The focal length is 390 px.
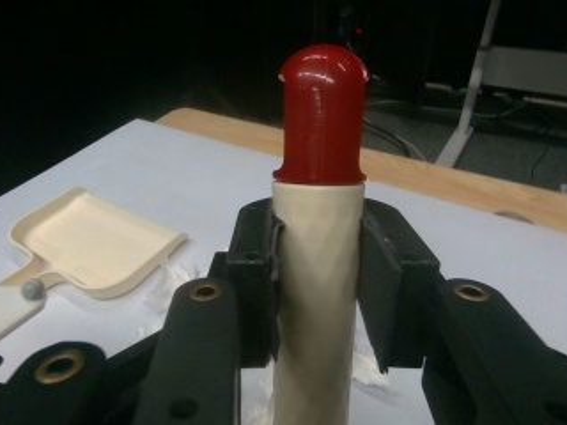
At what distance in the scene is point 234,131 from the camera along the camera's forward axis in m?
0.600

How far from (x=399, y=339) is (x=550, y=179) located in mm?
1702

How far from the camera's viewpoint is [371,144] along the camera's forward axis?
1754mm

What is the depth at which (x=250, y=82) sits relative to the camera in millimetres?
1582

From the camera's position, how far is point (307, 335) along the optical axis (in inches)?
3.67

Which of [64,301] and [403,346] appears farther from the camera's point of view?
[64,301]

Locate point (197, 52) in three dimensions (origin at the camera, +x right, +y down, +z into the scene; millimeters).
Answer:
(-346, -646, 1540)

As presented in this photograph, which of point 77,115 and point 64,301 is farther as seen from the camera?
point 77,115

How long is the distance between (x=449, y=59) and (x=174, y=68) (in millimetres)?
1129

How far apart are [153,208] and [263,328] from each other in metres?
0.391

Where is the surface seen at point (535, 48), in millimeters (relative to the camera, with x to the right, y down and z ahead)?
(901, -586, 1378)

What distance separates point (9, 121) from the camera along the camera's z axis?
0.755m

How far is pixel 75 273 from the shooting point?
36.6 cm

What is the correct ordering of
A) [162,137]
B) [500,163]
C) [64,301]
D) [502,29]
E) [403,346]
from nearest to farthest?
[403,346], [64,301], [162,137], [502,29], [500,163]

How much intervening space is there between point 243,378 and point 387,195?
0.252 m

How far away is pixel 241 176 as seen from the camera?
476 mm

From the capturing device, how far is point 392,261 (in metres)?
0.075
